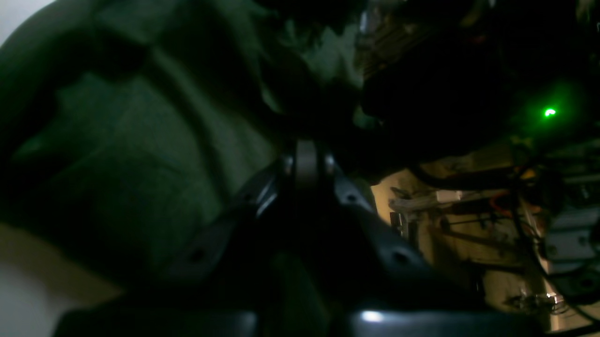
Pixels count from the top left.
The camera sees pixel x=427, y=320 at a depth of 4 centimeters.
The camera is separated from pixel x=34, y=282 by 9 centimeters.
In this image, the depth of pixel x=13, y=245 is roughly 9 centimeters.
The 3D distance between pixel x=13, y=245 and pixel x=38, y=259 comes to 1 centimeter.
Measured point to point, pixel x=427, y=320 and pixel x=10, y=246 are 13 centimeters apart.
As the crow flies, pixel x=56, y=295 to pixel x=24, y=249 is 2 centimeters.
